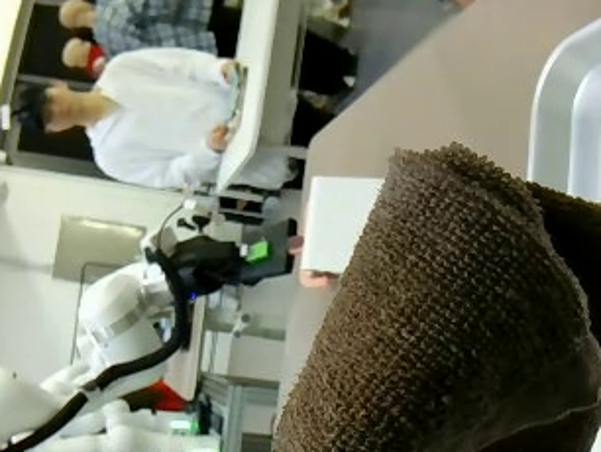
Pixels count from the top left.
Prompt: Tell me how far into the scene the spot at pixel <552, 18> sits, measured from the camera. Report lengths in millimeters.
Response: I'd say 533 millimeters.

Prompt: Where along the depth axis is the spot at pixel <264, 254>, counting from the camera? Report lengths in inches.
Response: It's roughly 40.7 inches from the lens.

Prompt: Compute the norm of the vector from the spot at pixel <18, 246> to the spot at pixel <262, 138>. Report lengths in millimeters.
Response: About 4278 millimeters apart.

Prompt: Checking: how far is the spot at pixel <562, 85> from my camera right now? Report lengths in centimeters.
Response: 48.5 centimeters, roughly.

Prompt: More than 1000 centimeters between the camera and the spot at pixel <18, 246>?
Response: nope

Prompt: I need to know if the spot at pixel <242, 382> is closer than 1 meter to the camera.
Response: nope

